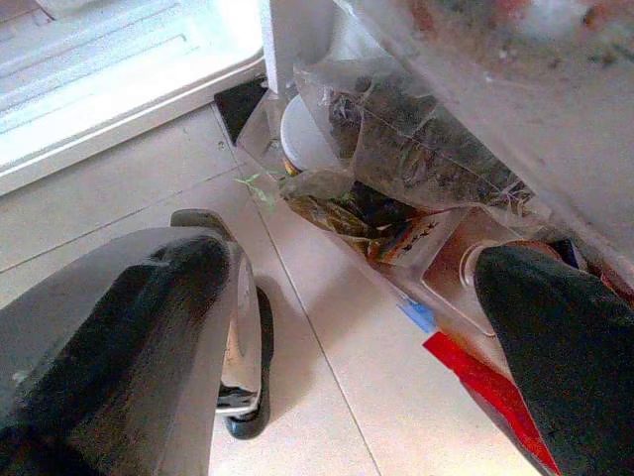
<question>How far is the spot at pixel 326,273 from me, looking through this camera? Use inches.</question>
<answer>about 23.4 in</answer>
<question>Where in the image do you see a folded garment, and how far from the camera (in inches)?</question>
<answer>no folded garment visible</answer>
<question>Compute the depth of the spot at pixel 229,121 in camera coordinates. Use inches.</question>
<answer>about 21.5 in</answer>
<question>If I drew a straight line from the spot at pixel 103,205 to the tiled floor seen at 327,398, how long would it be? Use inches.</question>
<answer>about 16.5 in</answer>
